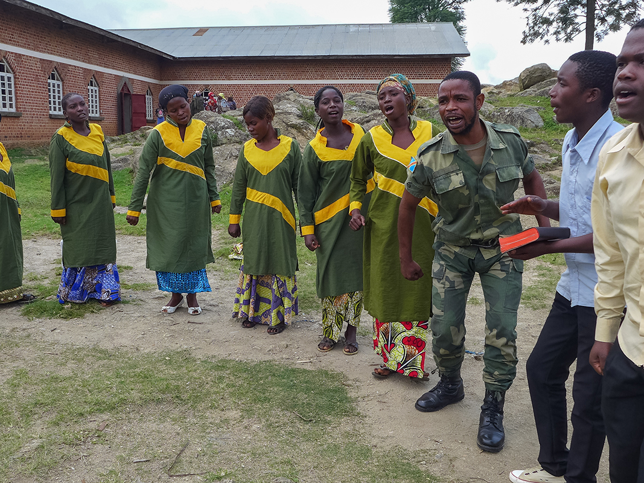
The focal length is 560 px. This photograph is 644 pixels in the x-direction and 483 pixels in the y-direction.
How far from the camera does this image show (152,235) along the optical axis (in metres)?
5.42

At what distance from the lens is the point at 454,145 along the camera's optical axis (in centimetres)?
309

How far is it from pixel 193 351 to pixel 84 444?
1.50 m

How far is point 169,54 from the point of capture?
2573 cm

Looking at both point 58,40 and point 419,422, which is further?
point 58,40

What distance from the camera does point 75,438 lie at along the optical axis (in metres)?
3.11

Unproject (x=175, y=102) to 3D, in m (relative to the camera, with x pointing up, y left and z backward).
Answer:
(1.29, 1.37, -5.20)

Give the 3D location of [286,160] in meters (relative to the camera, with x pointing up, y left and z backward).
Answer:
(0.72, 0.32, -4.95)

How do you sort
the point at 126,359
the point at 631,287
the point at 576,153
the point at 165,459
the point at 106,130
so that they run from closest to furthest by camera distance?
the point at 631,287 → the point at 576,153 → the point at 165,459 → the point at 126,359 → the point at 106,130

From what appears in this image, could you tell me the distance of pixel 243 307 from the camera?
5.15 m

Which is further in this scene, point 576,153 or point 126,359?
point 126,359

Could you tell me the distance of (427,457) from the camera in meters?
2.96

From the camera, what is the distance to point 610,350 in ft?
6.28

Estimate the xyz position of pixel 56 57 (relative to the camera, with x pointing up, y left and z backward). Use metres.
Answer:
(6.28, 9.08, -19.08)

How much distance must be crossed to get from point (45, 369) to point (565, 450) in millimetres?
3492

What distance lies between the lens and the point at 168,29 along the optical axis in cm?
3070

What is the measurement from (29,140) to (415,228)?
1763cm

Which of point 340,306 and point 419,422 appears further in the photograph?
point 340,306

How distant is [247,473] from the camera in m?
2.79

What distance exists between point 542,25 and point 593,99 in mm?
27318

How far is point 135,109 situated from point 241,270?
2132 cm

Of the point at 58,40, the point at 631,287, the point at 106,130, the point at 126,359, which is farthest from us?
the point at 106,130

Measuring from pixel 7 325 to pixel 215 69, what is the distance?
2260 centimetres
